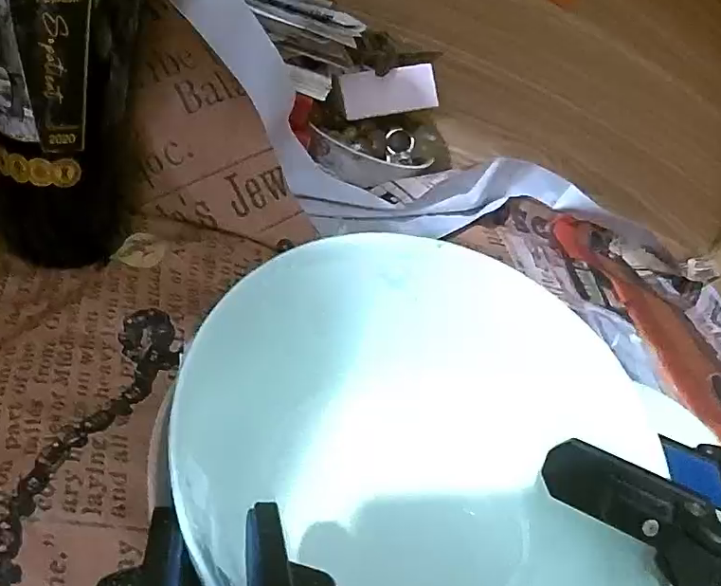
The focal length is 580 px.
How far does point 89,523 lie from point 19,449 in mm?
41

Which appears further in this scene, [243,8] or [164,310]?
[243,8]

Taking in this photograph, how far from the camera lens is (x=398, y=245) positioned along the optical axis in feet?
0.600

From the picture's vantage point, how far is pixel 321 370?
7.01 inches

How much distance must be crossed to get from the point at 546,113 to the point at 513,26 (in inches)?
3.55

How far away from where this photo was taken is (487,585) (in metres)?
0.165

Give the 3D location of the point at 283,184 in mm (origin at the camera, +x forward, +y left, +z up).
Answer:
(327, 42, 62)

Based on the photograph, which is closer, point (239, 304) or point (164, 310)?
point (239, 304)

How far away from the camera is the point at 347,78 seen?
0.394m

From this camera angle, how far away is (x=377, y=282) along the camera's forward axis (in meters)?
0.184

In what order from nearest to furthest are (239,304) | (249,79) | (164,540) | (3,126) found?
(164,540), (239,304), (3,126), (249,79)

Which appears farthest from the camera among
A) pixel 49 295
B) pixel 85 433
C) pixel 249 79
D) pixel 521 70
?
pixel 521 70

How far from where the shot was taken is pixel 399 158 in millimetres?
415

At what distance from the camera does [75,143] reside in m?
0.230

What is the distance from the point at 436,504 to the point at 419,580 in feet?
0.084

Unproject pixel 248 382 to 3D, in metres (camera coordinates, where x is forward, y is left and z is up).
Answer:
(0.153, 0.030, -0.024)

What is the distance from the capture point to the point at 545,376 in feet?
0.631

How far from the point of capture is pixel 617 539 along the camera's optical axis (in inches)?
6.21

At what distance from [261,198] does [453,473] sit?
0.640 ft

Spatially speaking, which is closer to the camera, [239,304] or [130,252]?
[239,304]

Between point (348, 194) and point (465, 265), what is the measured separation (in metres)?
0.213

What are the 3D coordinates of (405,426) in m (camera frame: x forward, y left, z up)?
(0.187, -0.015, -0.043)

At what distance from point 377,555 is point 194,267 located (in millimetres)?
184
